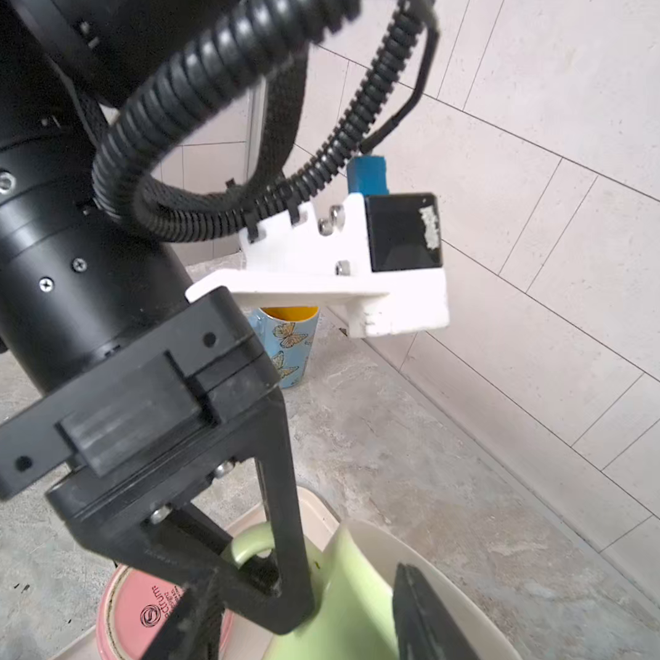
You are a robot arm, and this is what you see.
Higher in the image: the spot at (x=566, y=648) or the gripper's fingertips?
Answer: the gripper's fingertips
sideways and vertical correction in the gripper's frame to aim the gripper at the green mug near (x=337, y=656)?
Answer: right: 0.5 inches; down: 2.0 inches
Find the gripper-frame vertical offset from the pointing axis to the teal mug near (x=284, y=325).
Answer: down: 4.2 inches
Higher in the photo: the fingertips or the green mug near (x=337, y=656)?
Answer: the fingertips
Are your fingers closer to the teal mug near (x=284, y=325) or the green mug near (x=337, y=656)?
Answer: green mug
